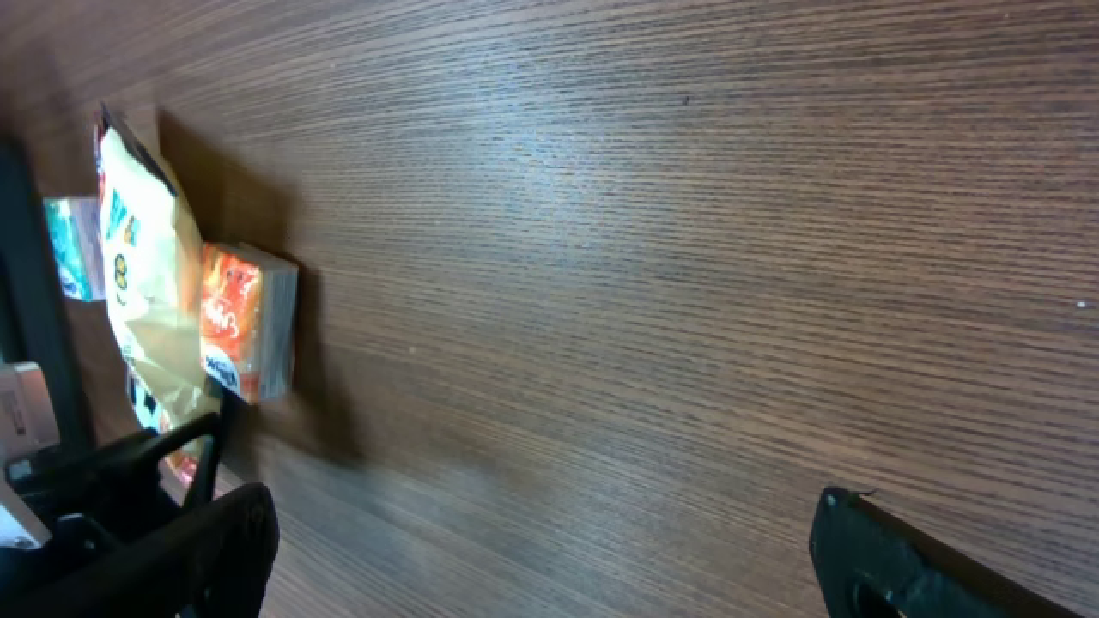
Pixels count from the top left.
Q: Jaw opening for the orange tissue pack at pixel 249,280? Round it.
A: The width across the orange tissue pack at pixel 249,280 works out to 0.05 m.
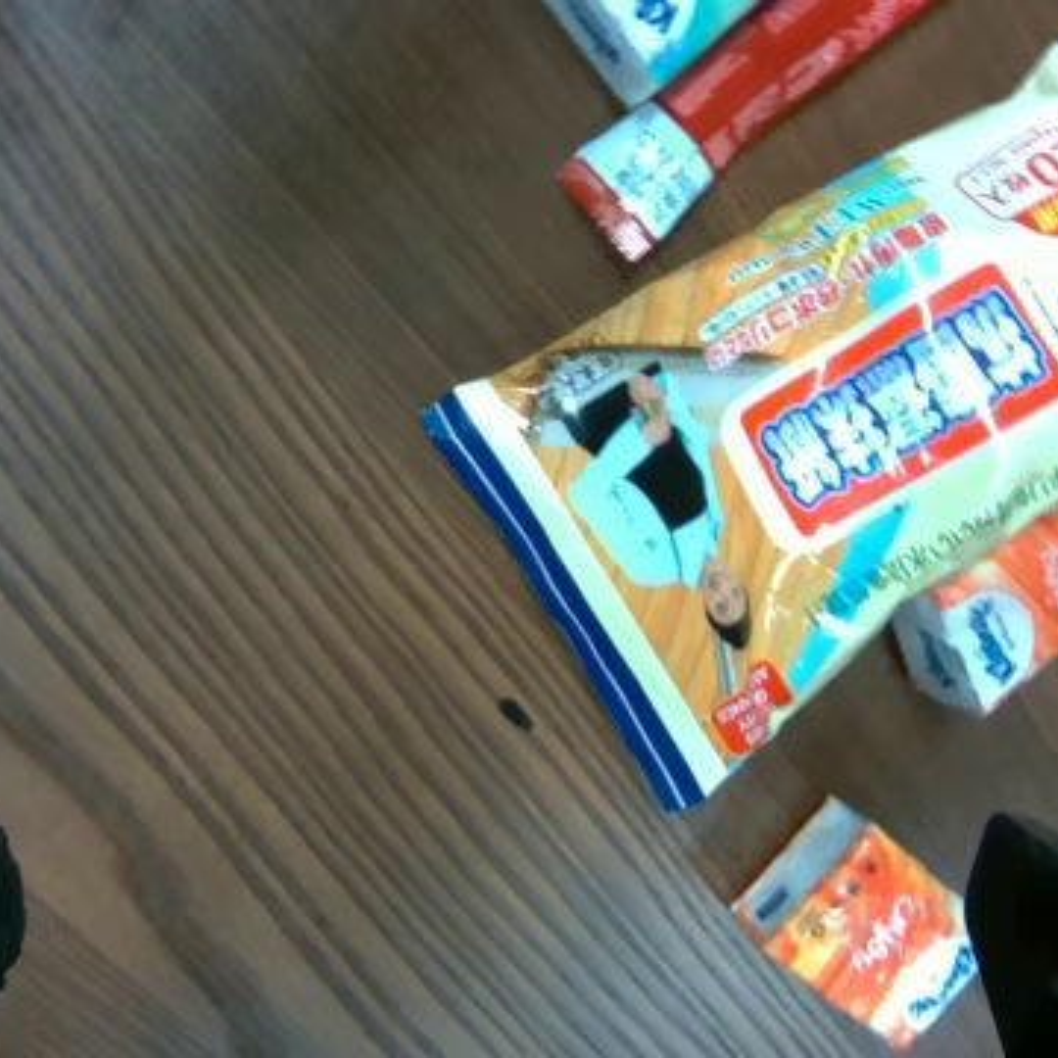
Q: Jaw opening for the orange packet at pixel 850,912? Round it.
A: The width across the orange packet at pixel 850,912 works out to 0.05 m.
